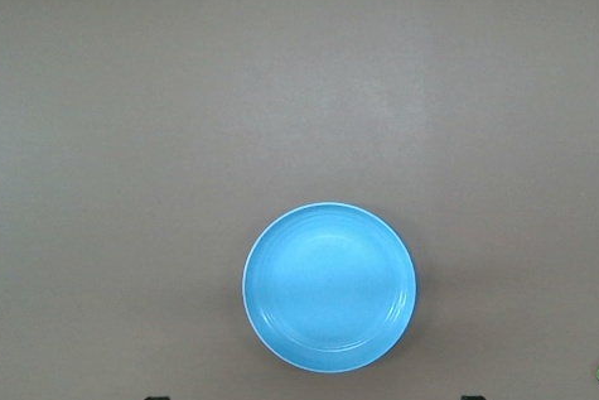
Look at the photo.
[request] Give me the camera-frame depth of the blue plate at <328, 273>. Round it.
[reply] 57 centimetres
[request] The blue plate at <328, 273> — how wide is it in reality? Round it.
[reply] 20 centimetres
